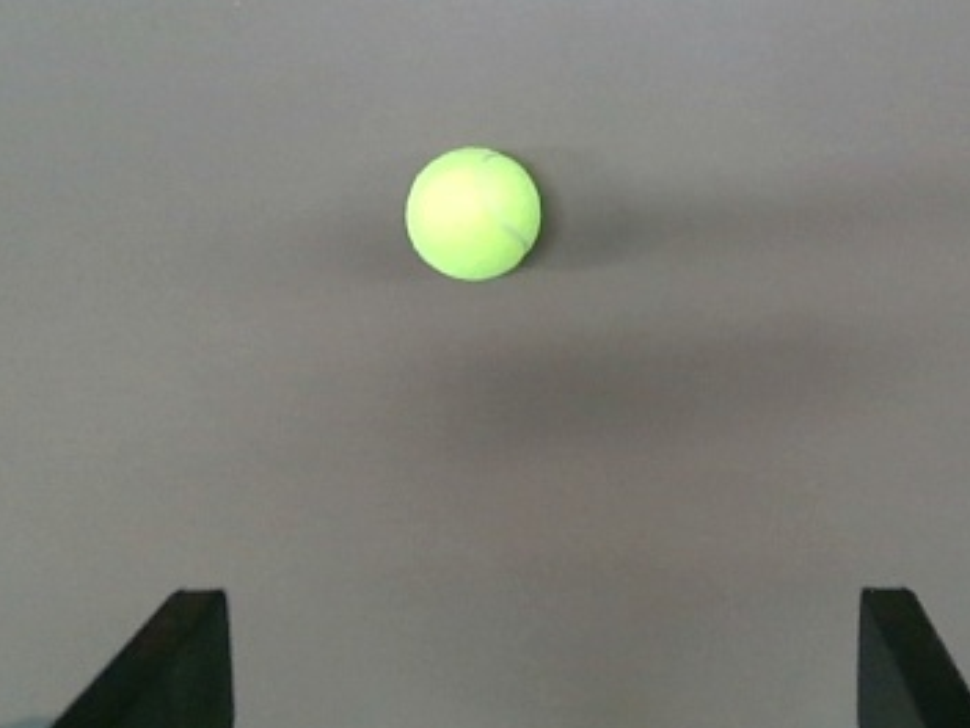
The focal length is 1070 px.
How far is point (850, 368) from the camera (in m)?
0.560
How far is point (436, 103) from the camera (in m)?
0.542
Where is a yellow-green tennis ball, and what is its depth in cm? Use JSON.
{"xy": [475, 197], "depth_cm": 50.5}
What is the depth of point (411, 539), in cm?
59.0
